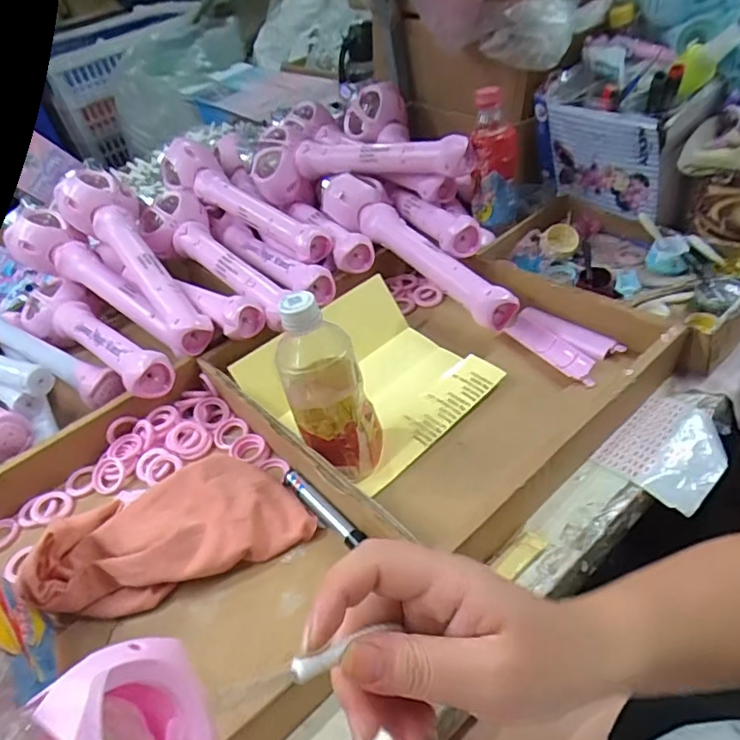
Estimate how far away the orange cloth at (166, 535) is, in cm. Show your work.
Opposite edges: (22, 598), (286, 487)
Physical span: about 24.8 cm
Span in pixels = sqrt((286 - 22)^2 + (598 - 487)^2) = 286 px
Focal length: about 560 px
Distance = focal length * physical span / span in pixels = 560 * 24.8 / 286 = 48.6 cm
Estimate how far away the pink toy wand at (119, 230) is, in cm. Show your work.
Opposite edges: (68, 172), (213, 334)
Physical span: about 27.4 cm
Span in pixels = sqrt((213 - 68)^2 + (334 - 172)^2) = 217 px
Distance = focal length * physical span / span in pixels = 560 * 27.4 / 217 = 70.7 cm
